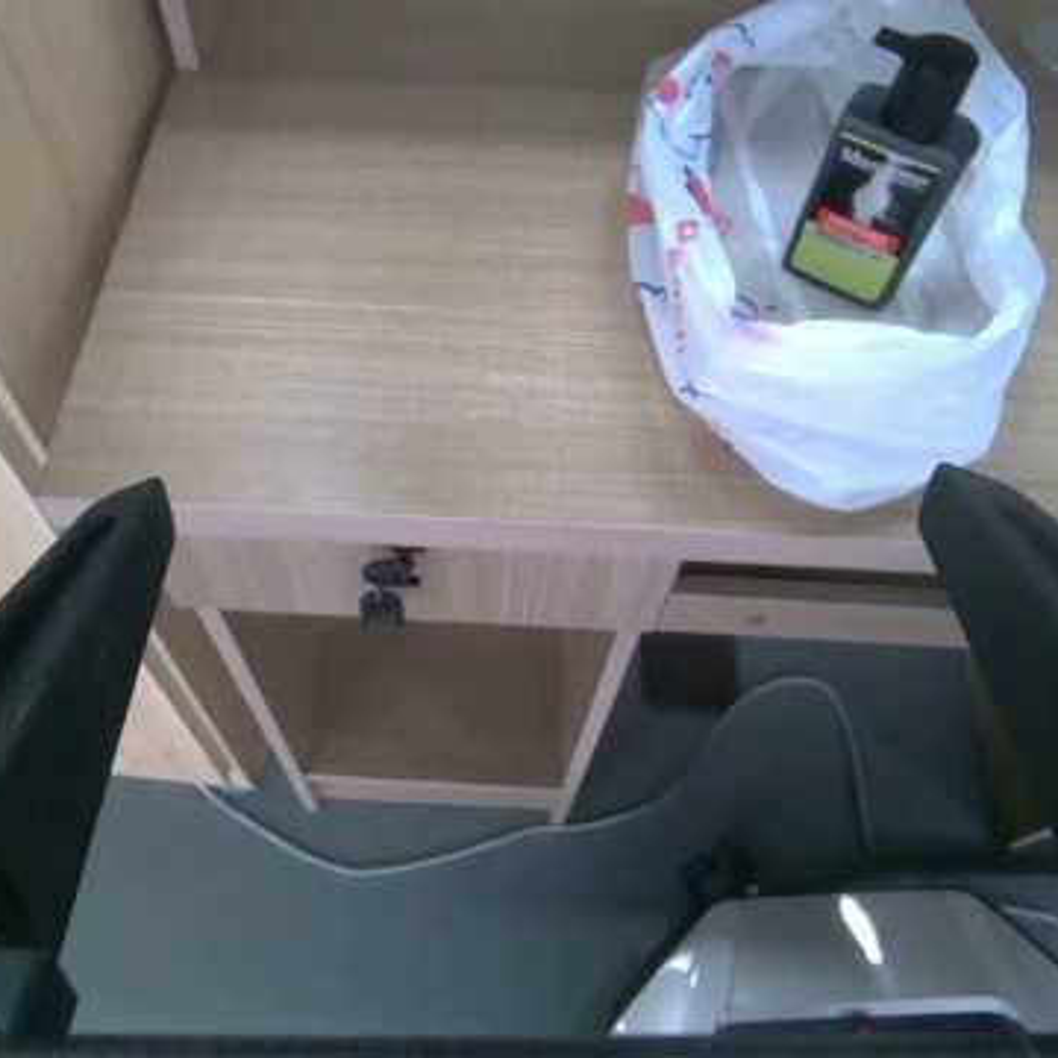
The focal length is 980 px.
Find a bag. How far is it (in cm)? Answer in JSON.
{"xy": [847, 395], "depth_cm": 40.7}
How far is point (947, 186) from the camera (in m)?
0.454
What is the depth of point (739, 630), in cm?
58.2
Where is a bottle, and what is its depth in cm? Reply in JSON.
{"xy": [900, 151], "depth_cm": 45.1}
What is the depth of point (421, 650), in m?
1.067
